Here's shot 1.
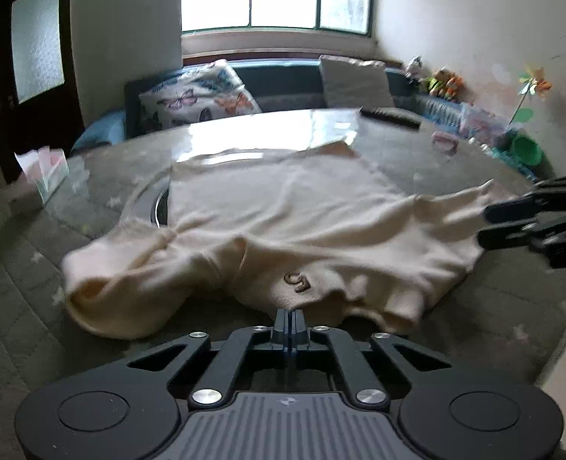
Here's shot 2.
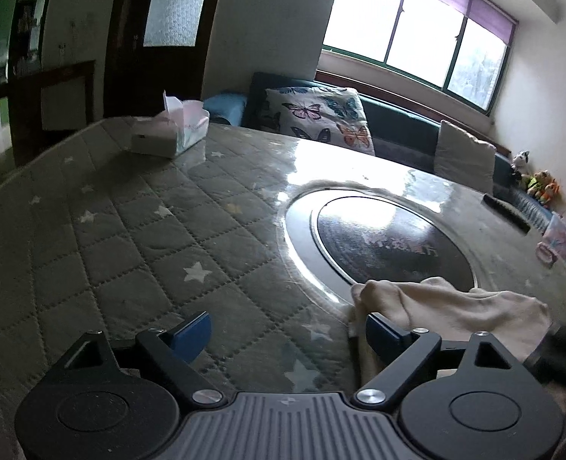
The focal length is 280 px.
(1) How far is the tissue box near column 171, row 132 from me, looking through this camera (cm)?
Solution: about 37.5 cm
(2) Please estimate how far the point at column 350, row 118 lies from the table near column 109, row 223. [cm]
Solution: about 158.7 cm
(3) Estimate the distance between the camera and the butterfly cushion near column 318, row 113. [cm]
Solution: about 151.2 cm
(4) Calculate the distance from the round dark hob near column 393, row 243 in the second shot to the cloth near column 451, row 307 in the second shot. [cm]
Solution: about 12.8 cm
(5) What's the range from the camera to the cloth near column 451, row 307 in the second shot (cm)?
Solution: about 22.0 cm
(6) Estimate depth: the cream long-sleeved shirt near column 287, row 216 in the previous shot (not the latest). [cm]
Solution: about 30.6 cm
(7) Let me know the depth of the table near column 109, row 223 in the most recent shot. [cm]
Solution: about 25.3 cm
